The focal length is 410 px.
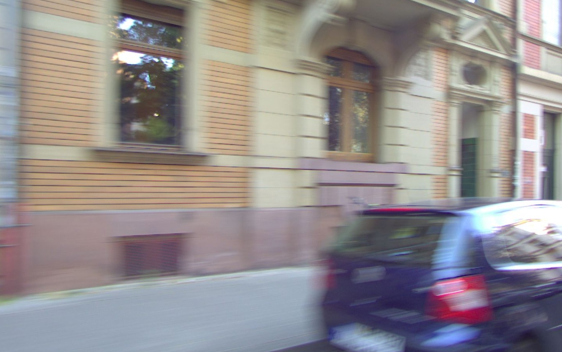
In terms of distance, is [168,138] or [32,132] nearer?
[32,132]

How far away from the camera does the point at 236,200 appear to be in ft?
20.7

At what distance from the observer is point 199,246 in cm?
590

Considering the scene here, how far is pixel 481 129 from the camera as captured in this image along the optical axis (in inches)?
394

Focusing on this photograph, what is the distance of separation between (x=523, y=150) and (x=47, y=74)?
10.8 m

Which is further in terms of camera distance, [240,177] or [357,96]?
[357,96]

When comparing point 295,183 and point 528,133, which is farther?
point 528,133

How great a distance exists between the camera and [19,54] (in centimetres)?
480

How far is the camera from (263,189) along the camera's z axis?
21.4ft

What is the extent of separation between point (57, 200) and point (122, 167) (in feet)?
2.88

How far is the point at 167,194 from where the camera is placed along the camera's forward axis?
5763 millimetres

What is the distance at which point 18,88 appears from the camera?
4.70 m

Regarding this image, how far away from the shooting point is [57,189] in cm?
503

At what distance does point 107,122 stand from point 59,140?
651mm

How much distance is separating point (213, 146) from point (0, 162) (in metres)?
2.71

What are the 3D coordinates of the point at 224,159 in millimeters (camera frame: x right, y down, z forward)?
(-870, -244, 6208)

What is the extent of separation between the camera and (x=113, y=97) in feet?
19.8

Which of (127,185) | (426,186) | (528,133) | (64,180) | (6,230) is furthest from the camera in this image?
(528,133)

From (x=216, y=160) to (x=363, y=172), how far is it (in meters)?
2.85

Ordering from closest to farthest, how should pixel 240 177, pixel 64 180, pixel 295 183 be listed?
pixel 64 180 < pixel 240 177 < pixel 295 183

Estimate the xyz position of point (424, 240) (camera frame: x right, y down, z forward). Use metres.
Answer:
(1.49, 0.64, 4.34)

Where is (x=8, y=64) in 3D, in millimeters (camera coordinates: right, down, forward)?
(-3163, -1239, 4647)

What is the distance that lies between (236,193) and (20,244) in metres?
2.95
